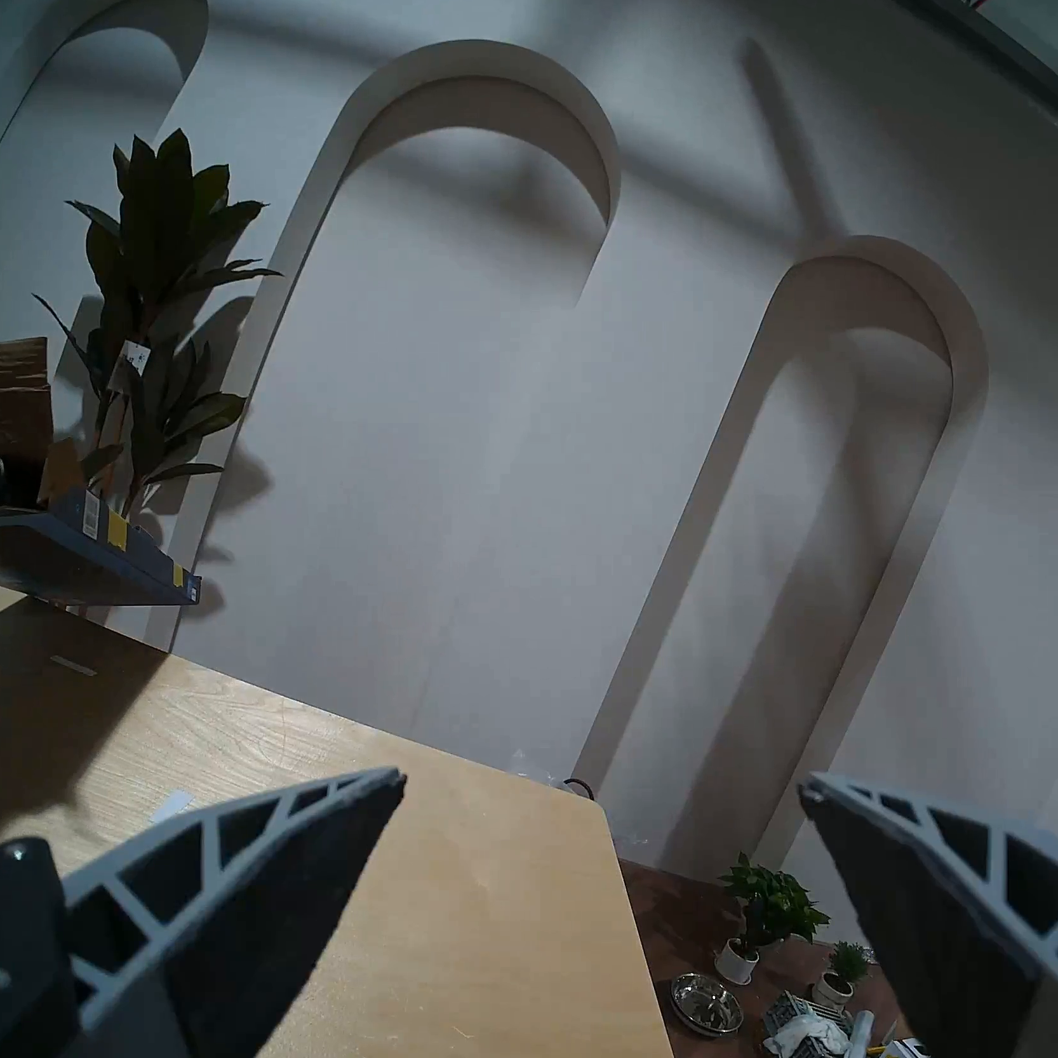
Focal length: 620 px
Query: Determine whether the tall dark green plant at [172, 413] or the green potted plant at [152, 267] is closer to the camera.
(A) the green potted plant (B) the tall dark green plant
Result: (A)
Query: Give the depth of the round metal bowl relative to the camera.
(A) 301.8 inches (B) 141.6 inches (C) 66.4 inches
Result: (C)
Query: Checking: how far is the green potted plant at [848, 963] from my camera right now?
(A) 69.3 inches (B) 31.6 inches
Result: (A)
